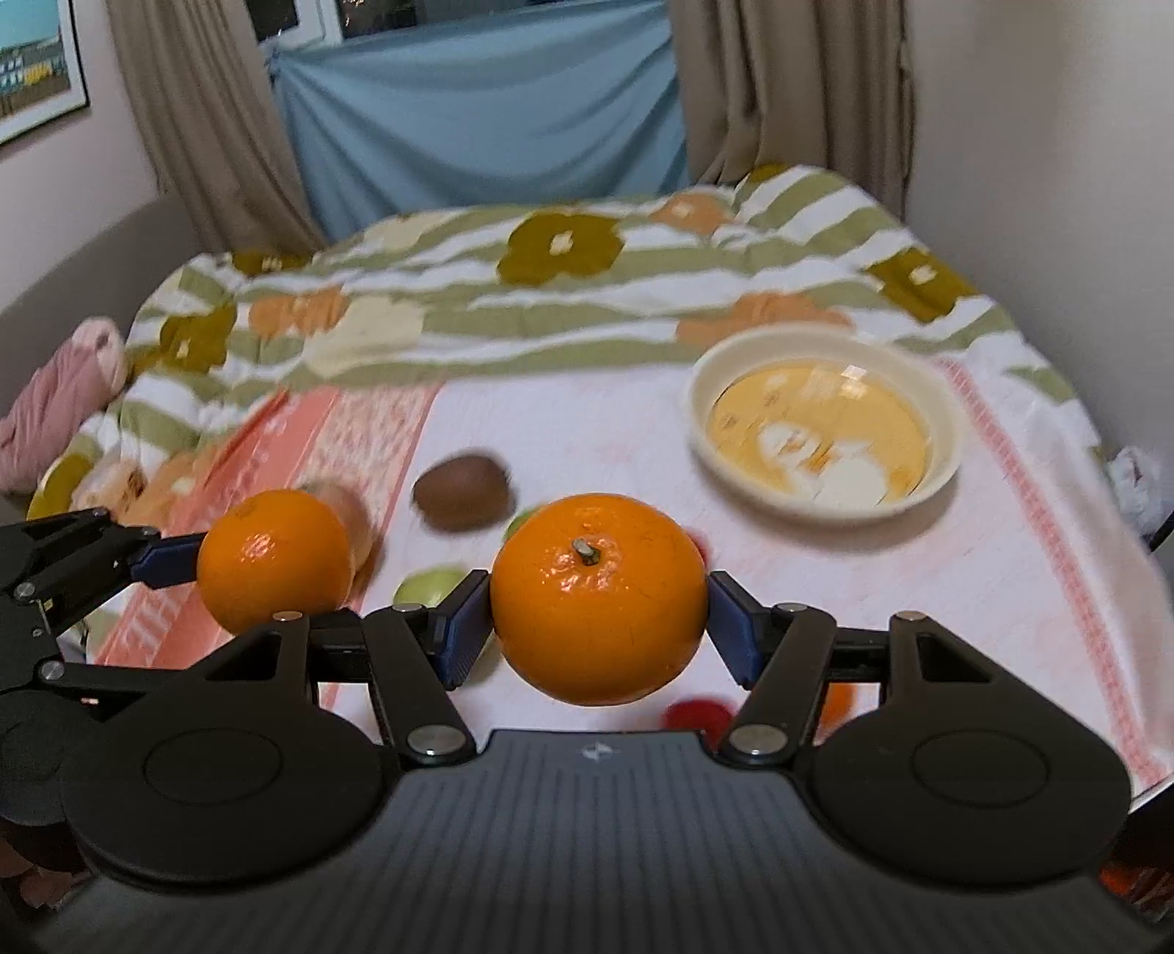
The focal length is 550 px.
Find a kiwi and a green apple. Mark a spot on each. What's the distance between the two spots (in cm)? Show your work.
Kiwi: pixel (462, 492), depth ≈ 33.6 cm
Green apple: pixel (425, 588), depth ≈ 26.0 cm
Offset in the image plane ≈ 4.3 cm
Depth offset = 33.6 - 26.0 = 7.6 cm
Straight-line distance = sqrt(offset in the image plane^2 + depth offset^2) = sqrt(4.3^2 + 7.6^2) = 8.7 cm
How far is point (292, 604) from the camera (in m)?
0.143
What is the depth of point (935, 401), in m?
0.345
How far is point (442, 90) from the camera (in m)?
1.259
